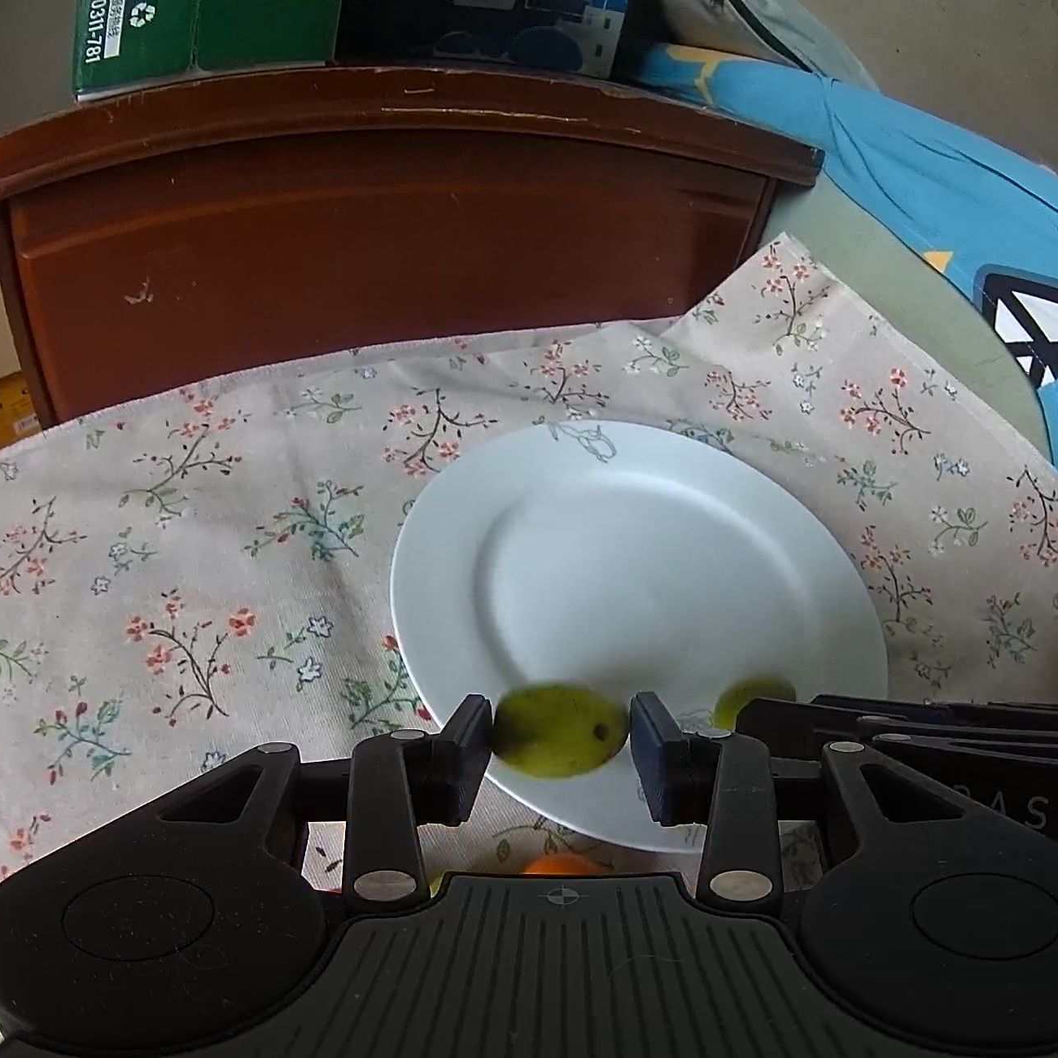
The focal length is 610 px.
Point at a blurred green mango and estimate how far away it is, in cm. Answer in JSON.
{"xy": [558, 730], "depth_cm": 13.8}
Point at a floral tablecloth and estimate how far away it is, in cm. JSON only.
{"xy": [155, 570], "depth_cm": 20.2}
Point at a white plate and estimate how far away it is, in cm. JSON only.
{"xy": [644, 521], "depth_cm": 26.8}
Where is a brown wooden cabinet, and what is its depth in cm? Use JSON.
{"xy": [369, 219], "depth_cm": 24.4}
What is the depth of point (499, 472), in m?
0.26
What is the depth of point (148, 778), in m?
0.15
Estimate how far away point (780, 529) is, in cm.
27.6
